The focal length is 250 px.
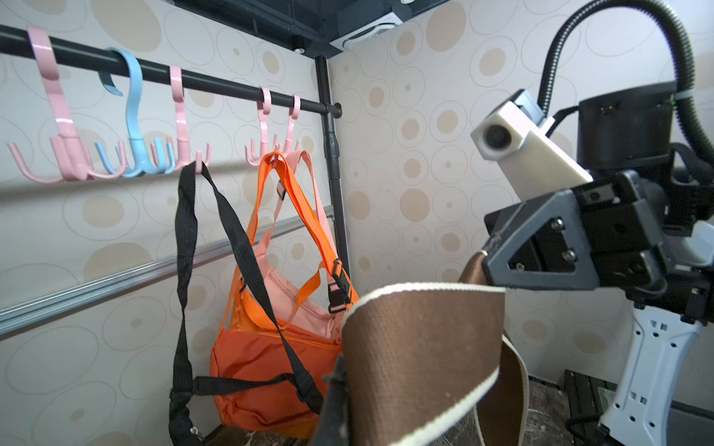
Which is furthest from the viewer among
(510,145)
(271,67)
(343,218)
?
(343,218)

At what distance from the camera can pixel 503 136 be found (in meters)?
0.200

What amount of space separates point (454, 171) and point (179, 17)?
75.4 cm

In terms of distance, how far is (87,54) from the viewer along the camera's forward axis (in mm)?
214

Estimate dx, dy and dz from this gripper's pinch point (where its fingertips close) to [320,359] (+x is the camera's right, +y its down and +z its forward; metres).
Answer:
(-0.061, 0.182, 0.355)

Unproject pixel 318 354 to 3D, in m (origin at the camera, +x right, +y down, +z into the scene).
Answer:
(-0.066, 0.226, 0.456)

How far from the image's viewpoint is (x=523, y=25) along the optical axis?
582mm

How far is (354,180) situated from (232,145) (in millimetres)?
432

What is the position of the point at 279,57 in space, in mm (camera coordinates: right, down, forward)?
(-227, -466, 755)

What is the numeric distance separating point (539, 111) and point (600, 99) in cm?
5.3

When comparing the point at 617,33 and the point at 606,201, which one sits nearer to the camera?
the point at 606,201

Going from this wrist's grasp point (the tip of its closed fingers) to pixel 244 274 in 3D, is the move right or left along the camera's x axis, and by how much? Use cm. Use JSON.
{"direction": "left", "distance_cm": 14.9}

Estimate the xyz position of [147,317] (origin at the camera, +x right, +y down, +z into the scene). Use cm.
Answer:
(-44.3, 19.1, 53.4)

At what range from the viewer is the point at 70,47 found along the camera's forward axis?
20.5 cm

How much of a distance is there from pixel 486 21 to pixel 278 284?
0.780 m

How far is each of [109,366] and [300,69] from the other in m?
0.863

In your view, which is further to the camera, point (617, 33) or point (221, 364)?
point (617, 33)

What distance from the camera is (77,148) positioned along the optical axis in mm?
208

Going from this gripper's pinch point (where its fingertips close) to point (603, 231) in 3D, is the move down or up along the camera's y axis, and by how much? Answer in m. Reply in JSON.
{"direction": "up", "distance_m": 0.045}

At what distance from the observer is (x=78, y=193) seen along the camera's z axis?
0.439 meters

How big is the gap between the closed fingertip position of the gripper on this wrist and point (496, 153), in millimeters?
191

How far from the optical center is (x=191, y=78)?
0.284 m

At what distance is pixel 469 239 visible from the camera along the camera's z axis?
0.749m

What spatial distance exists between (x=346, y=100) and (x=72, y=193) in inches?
29.24

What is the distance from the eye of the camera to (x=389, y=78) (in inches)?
30.90

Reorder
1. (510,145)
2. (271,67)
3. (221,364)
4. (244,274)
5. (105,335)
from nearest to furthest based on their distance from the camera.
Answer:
(510,145), (244,274), (221,364), (105,335), (271,67)

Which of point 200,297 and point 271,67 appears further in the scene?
point 271,67
